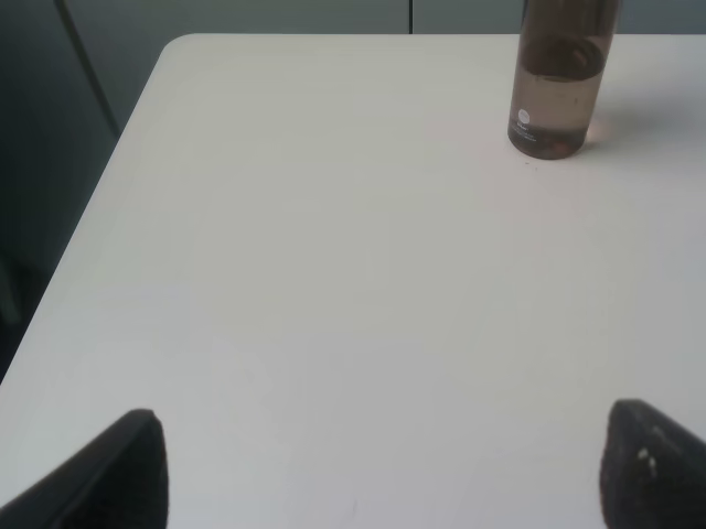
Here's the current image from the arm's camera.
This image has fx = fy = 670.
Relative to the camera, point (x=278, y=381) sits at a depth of 0.42m.
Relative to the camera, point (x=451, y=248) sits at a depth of 0.49m.
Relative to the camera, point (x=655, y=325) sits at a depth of 0.44m.
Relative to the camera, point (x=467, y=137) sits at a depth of 0.57m.
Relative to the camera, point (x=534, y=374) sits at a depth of 0.42m.
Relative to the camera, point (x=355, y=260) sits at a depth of 0.49m.
